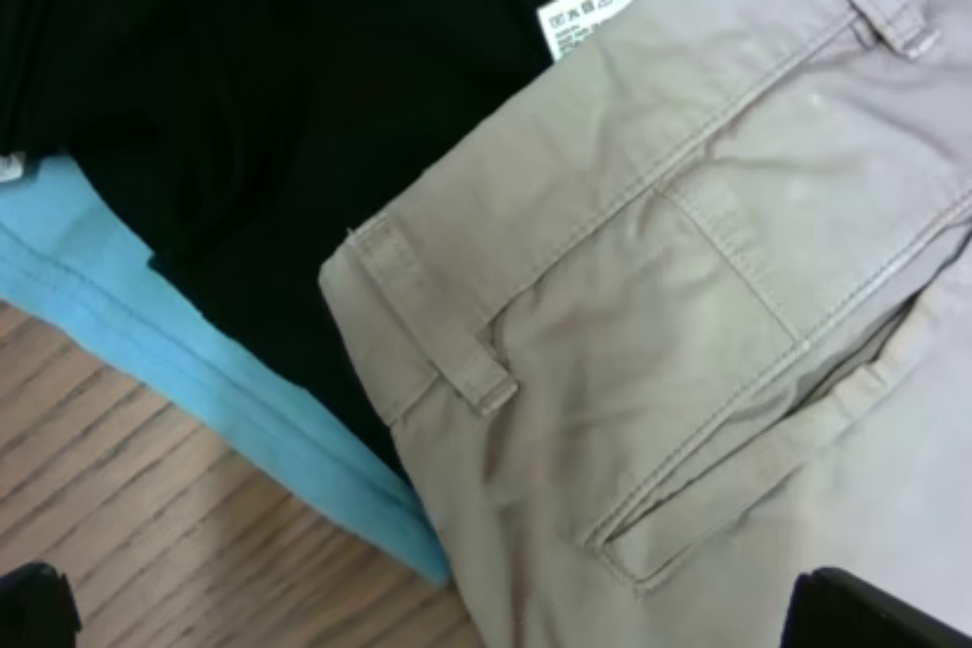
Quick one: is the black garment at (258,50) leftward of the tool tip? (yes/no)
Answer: Yes
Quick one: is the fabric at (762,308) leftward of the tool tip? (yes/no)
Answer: No
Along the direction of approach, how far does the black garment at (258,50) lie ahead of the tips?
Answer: 12.4 centimetres
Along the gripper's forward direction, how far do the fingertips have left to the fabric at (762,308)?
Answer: 9.9 centimetres
